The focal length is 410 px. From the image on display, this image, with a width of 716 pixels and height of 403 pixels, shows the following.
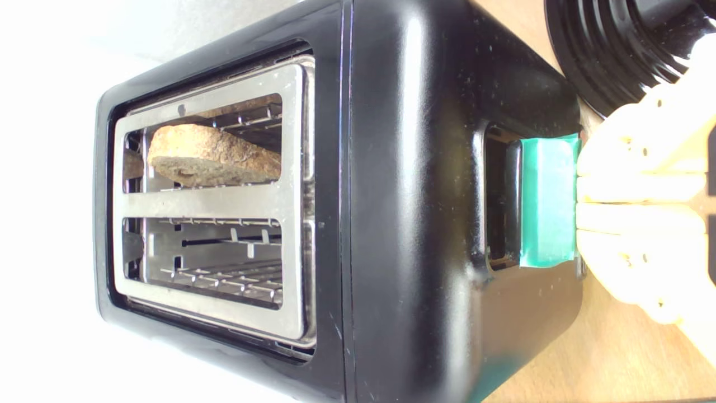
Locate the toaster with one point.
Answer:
(414, 224)

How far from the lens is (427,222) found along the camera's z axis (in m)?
0.173

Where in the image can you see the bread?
(215,157)
